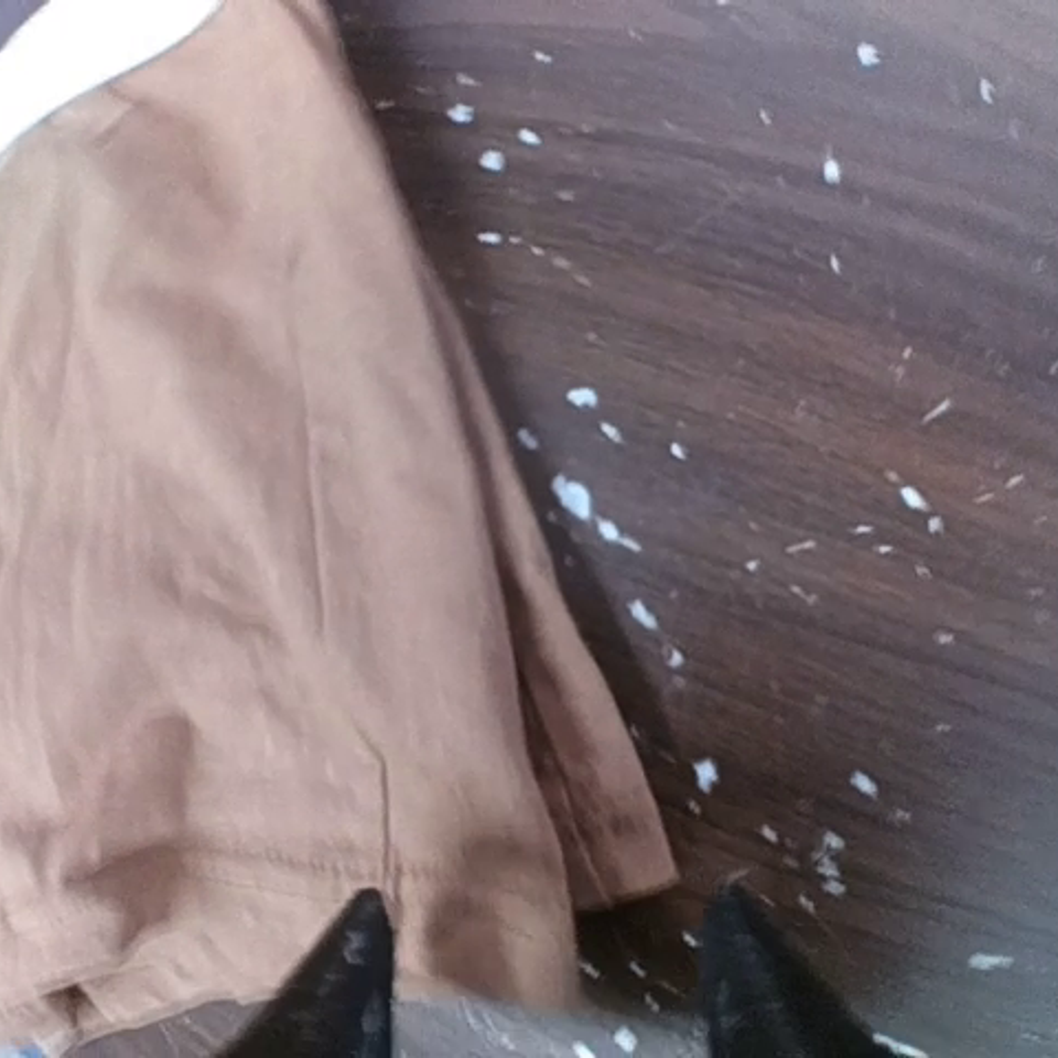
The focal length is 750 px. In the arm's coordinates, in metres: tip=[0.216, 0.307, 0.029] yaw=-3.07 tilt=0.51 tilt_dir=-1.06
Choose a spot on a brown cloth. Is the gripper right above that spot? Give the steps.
Brown cloth: pixel (214, 651)
Spot straight below the gripper: (564, 894)
Error right in the picture ≈ -0.061 m
Error up in the picture ≈ 0.035 m
Picture right, in the arm's axes = (cos(yaw), sin(yaw)) = (cos(-3.07), sin(-3.07)) = (-0.997, -0.072)
Picture up, in the arm's axes = (-sin(yaw), cos(yaw)) = (0.072, -0.997)
Move = error right × picture right + error up × picture up = -0.061 × (-0.997, -0.072) + 0.035 × (0.072, -0.997) = (0.063, -0.031) m
New position = tip + move = (0.216, 0.307) + (0.063, -0.031) = (0.279, 0.276) m
Distance to move = √(0.063² + (-0.031)²) = 0.070 m
Lined up (within 0.02 m)? 0.070 ≥ 0.02, so no
